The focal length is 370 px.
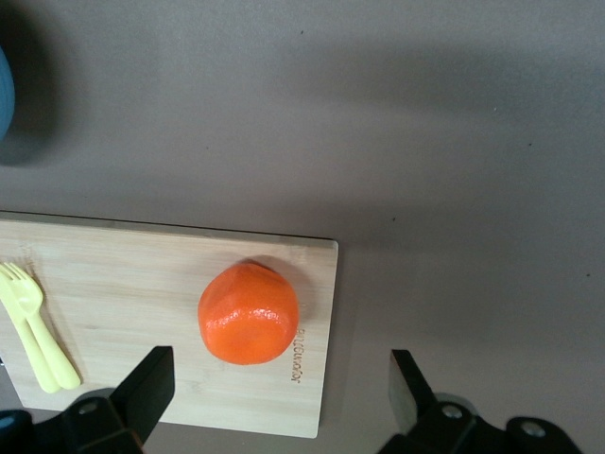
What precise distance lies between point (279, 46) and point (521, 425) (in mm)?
232

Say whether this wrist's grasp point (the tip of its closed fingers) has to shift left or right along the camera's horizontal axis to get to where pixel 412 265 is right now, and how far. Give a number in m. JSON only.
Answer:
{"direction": "right", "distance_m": 0.099}

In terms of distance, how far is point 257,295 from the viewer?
0.254 metres

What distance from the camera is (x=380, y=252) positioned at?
0.300m

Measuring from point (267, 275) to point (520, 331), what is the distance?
0.237 metres

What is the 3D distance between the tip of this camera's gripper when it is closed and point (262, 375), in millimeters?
209

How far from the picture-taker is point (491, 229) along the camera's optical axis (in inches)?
11.21

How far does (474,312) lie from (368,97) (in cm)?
20.8

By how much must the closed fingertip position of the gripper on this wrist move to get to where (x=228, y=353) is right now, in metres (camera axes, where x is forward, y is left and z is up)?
(0.097, 0.045, -0.025)

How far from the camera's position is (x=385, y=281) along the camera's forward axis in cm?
31.3

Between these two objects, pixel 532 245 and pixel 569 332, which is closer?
pixel 532 245

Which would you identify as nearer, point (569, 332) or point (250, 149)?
point (250, 149)

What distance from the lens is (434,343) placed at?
341mm

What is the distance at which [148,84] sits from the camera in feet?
0.825

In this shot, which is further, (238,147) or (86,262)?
(86,262)

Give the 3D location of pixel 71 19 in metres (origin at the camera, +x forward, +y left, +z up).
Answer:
(0.236, 0.152, 0.138)

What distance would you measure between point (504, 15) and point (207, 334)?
11.00 inches

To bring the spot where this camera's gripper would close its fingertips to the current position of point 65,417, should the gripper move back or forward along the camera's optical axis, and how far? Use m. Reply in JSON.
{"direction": "back", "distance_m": 0.064}

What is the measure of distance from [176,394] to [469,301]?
11.90 inches

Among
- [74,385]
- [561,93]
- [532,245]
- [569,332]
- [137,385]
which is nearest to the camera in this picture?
[137,385]

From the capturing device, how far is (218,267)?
0.985ft

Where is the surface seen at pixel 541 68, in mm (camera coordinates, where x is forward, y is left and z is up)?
(232, -150, 104)

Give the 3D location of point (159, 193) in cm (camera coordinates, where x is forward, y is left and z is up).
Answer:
(28.8, 11.5, 3.0)

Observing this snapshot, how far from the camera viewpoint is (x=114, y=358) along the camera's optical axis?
1.175 ft

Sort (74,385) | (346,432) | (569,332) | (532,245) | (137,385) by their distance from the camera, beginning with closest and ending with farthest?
(137,385) → (532,245) → (569,332) → (74,385) → (346,432)

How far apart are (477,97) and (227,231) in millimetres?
207

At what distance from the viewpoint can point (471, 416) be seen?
10.4cm
